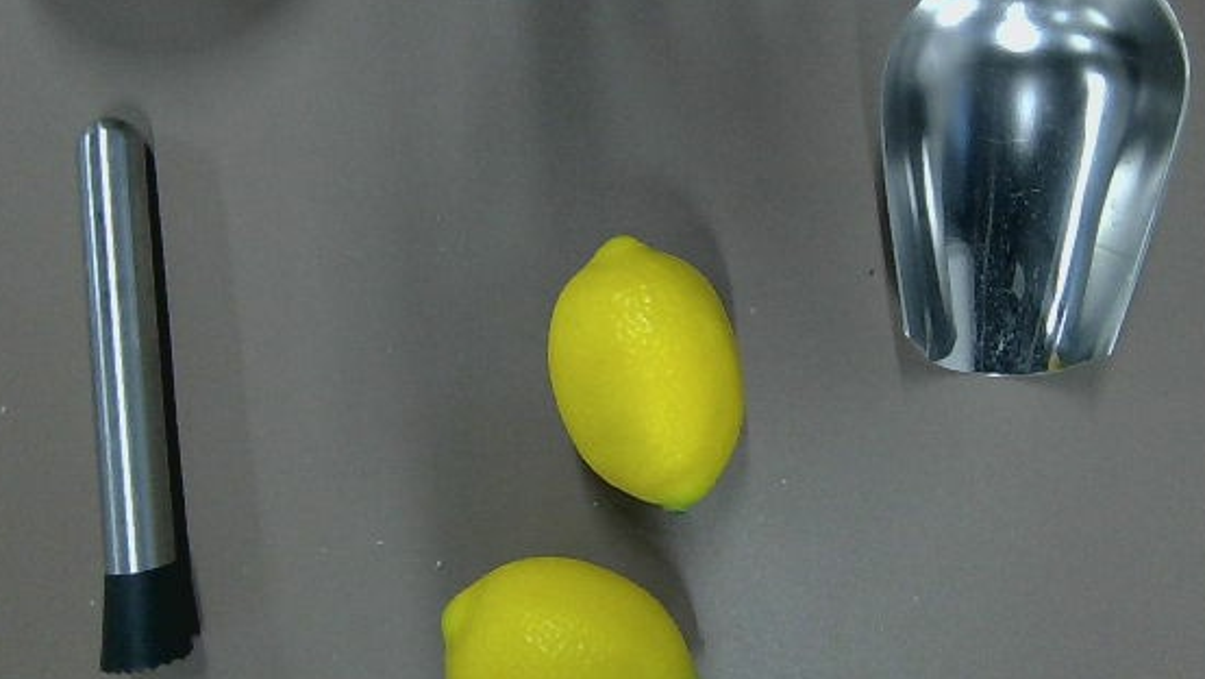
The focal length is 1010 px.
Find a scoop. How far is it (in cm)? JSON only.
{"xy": [1034, 88], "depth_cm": 33.5}
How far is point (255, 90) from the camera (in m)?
0.403
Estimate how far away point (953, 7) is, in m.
0.336
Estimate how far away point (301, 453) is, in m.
0.392
